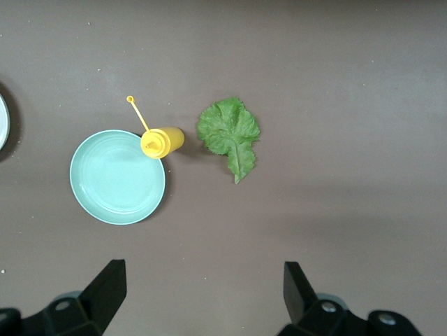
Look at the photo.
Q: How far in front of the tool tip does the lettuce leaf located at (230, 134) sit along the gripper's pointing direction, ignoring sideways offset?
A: 39.2 cm
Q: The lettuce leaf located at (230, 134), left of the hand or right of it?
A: right
